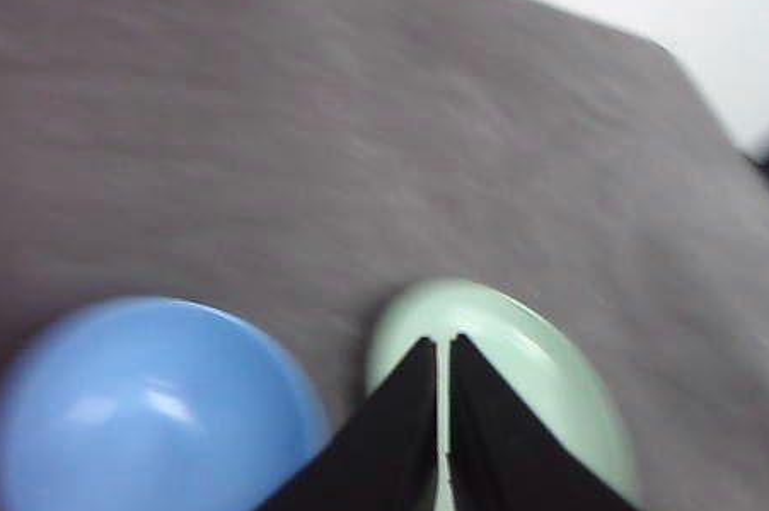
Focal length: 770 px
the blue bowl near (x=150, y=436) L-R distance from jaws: Left: 14 cm
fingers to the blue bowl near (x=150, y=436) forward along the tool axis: 20 cm
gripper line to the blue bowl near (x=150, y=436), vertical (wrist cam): Down: 18 cm
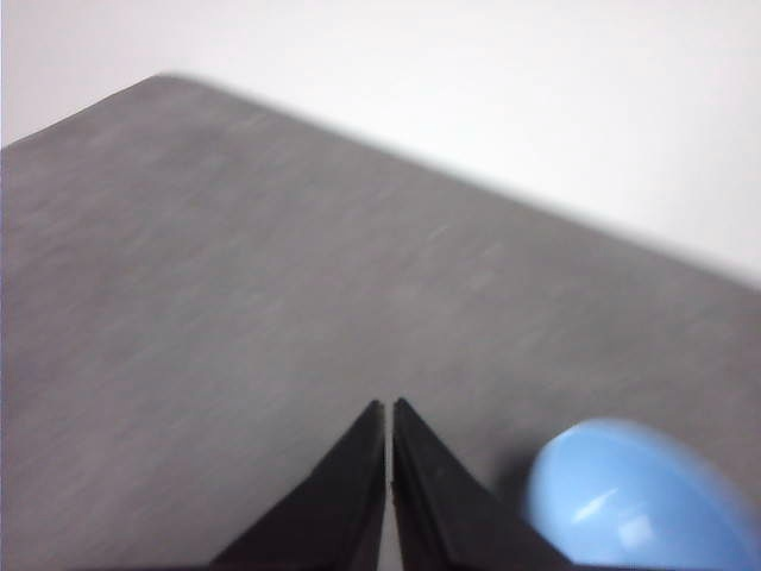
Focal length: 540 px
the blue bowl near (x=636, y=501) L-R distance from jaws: Right: 14 cm
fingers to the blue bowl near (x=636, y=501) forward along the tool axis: 15 cm
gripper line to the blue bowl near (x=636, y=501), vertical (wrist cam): Down: 16 cm
